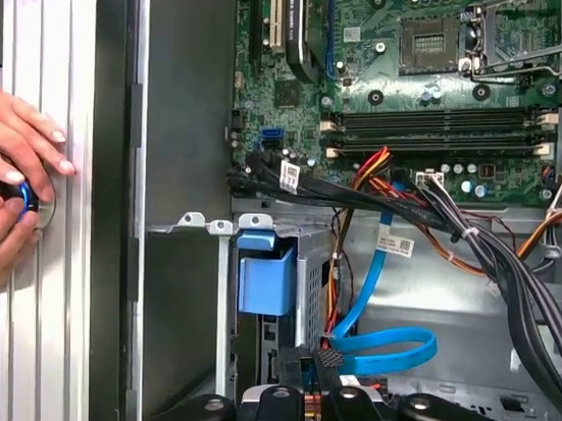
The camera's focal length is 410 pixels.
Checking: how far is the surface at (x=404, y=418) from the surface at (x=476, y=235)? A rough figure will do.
About 15 cm

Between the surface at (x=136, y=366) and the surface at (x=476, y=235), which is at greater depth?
The surface at (x=476, y=235)

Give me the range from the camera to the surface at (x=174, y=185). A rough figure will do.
About 24 cm

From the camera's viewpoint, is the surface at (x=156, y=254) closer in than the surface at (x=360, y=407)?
Nope

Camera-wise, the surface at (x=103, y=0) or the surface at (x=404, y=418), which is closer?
The surface at (x=404, y=418)

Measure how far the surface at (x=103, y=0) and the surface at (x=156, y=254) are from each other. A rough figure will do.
About 13 cm

